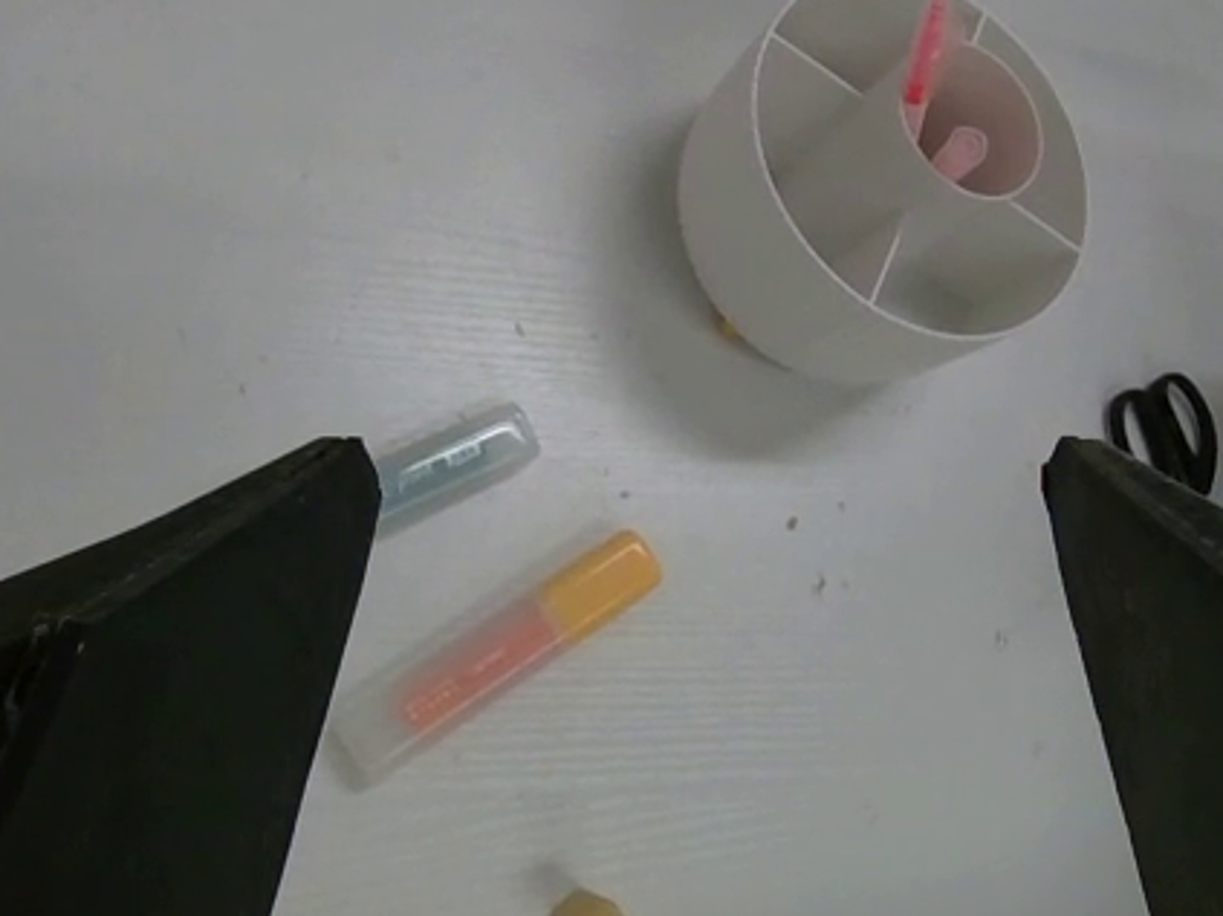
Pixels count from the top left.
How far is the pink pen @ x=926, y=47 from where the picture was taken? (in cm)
36.6 centimetres from the camera.
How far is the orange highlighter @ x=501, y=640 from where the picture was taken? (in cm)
37.6 centimetres from the camera.
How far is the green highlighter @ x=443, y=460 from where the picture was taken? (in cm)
38.5 centimetres from the camera.
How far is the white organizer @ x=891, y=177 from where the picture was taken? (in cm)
39.3 centimetres from the camera.
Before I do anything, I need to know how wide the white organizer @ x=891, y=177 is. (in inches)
6.4 inches, roughly.
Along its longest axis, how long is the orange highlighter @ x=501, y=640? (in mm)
Around 120 millimetres, longest side.
